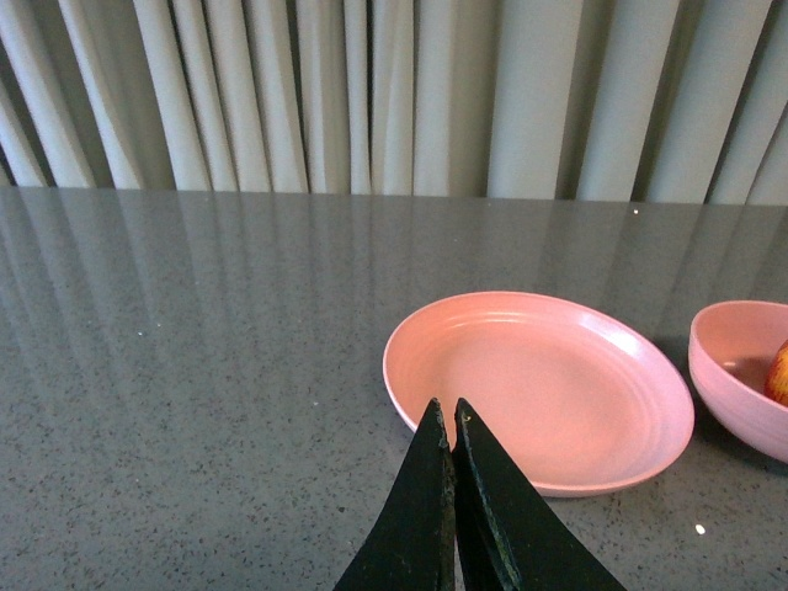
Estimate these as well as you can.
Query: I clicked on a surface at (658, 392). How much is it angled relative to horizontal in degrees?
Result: 48
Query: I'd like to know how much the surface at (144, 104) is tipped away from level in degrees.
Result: 87
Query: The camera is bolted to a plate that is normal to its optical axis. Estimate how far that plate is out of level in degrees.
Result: 60
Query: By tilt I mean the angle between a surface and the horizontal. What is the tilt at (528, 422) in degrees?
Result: 1
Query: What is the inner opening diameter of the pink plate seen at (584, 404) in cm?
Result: 18.2
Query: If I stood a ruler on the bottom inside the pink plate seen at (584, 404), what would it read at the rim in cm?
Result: 2.4
